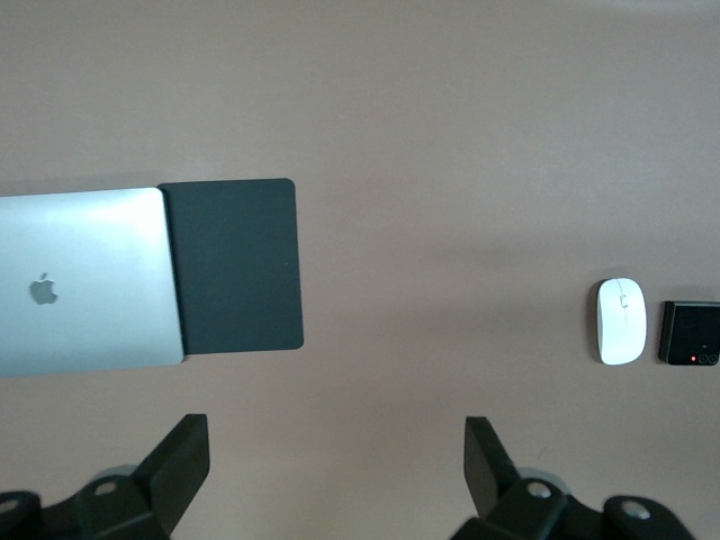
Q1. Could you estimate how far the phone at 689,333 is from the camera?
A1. 21.9 inches

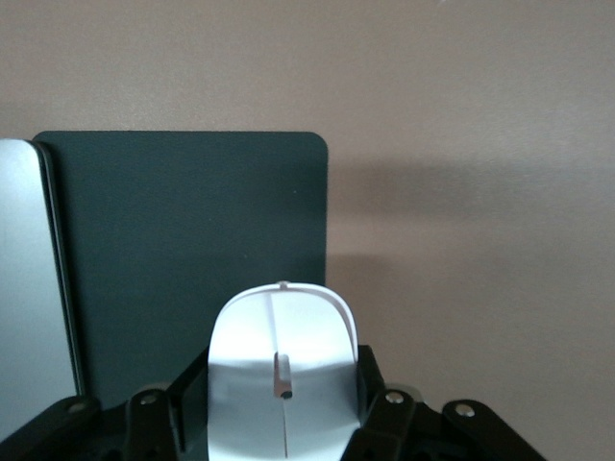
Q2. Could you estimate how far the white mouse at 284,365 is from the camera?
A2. 4.8 inches

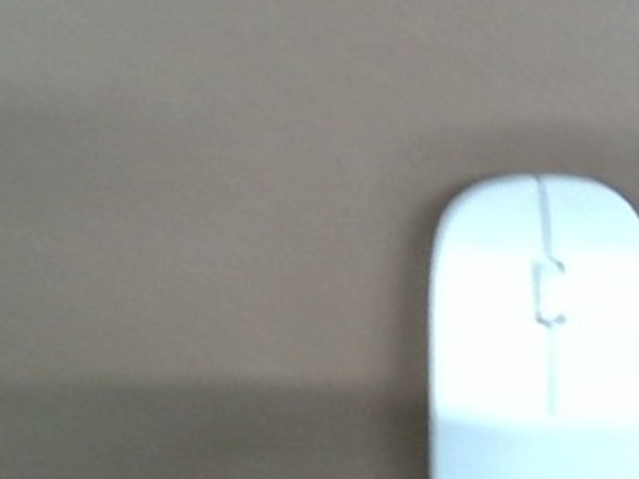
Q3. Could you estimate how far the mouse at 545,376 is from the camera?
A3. 8.3 inches

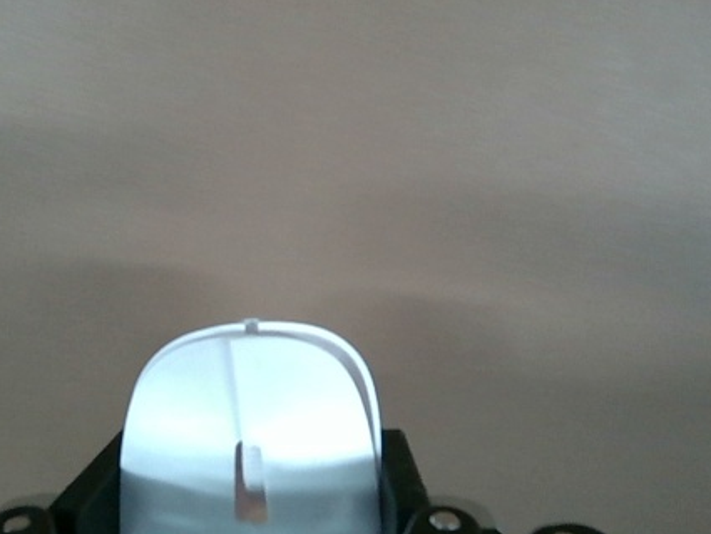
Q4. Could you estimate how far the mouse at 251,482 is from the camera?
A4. 5.0 inches

